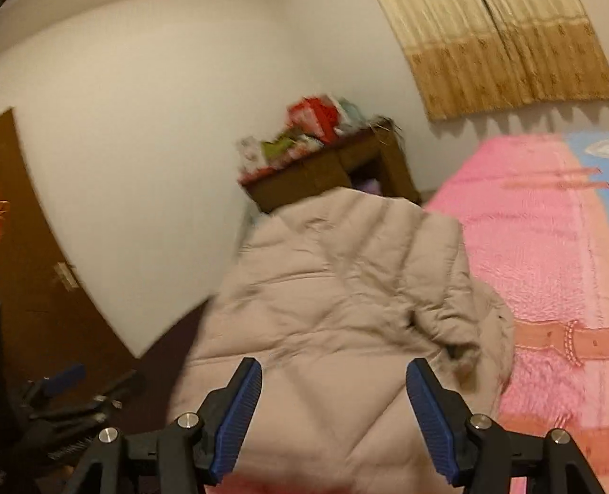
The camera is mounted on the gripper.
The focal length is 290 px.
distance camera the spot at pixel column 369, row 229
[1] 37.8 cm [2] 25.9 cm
2
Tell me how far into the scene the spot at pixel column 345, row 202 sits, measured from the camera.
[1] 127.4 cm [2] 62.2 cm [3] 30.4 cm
3
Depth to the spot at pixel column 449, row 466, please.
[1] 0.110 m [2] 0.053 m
2
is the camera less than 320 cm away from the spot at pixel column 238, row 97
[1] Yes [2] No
1
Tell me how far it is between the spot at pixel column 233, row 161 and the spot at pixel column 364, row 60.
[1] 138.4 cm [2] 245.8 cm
1
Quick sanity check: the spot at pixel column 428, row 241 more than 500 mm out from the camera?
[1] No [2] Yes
1
